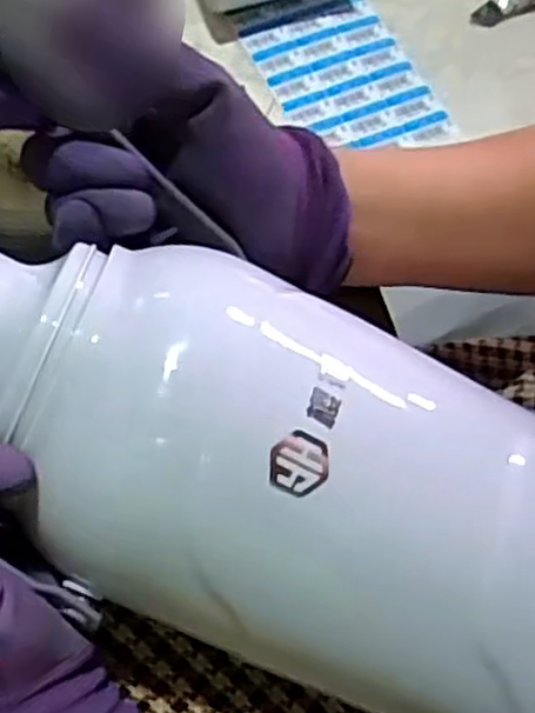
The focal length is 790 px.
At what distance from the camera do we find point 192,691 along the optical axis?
0.339 m

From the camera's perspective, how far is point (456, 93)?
0.639m

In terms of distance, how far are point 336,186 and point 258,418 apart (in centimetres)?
12.2

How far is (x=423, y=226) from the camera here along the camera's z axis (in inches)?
15.72

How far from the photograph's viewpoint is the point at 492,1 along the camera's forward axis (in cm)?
67.7

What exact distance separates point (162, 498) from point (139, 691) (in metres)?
0.111

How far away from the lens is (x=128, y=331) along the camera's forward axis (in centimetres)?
29.6

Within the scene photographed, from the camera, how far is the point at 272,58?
0.650 metres

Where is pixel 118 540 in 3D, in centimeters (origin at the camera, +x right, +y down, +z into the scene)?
(-5.6, 6.9, 28.5)

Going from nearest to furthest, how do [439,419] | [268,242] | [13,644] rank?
[13,644] < [439,419] < [268,242]

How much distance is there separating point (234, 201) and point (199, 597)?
0.553 feet

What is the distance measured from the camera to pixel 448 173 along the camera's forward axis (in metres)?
0.411

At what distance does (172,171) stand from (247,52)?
0.349 metres

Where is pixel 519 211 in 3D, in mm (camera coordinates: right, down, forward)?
(122, -68, 417)

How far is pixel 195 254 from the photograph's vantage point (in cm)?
32.6

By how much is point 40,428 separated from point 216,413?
0.066 meters

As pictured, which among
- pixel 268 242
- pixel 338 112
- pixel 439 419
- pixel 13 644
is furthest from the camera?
pixel 338 112

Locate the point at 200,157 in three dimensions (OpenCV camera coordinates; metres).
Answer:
(-0.029, -0.079, 0.343)

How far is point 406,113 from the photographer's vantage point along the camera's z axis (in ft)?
2.068

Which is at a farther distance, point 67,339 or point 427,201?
point 427,201

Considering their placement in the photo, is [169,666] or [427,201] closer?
[169,666]

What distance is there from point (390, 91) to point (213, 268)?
370mm

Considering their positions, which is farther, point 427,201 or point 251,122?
point 427,201
